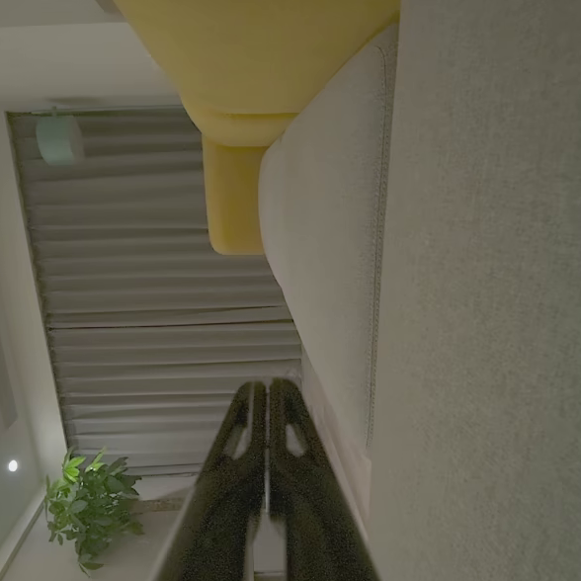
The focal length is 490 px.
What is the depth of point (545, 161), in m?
0.171
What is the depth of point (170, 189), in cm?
361.4
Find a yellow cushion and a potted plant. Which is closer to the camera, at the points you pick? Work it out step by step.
Yellow cushion: pixel (233, 163), depth ≈ 269.0 cm
Potted plant: pixel (92, 494), depth ≈ 339.9 cm
Comparison: 269.0 < 339.9
Closer: yellow cushion
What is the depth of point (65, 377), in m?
4.082
